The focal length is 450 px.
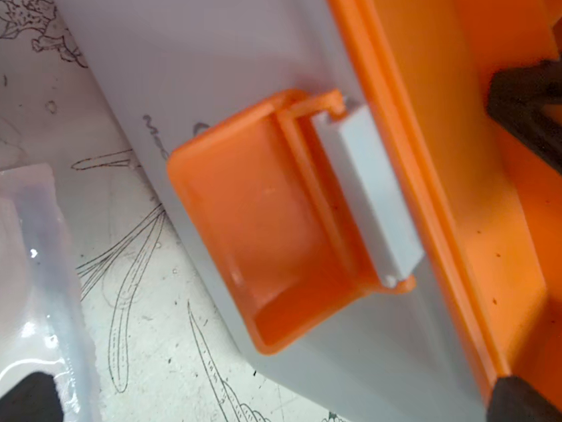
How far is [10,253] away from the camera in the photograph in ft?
0.51

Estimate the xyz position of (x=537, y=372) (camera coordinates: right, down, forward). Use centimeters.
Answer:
(9.2, 5.3, 17.1)

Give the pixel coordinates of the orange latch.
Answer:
(268, 224)

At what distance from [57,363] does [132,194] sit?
6.2 cm

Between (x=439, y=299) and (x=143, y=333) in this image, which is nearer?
(x=439, y=299)

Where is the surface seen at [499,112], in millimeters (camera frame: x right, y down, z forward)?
(71, -30, 144)

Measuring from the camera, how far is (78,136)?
0.559 feet

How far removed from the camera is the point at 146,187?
18.9 cm

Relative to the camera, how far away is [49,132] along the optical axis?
16.4 centimetres

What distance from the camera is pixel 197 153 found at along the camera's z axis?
0.281ft

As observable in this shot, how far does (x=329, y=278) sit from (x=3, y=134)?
126mm

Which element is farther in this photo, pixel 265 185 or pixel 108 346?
pixel 108 346

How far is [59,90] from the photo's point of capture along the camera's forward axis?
0.17 metres

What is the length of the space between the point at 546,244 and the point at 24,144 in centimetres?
19.5

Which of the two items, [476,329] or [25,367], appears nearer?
[476,329]

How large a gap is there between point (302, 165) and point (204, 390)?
0.483 ft

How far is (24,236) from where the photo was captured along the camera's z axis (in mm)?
158

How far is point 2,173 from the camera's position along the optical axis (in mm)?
154
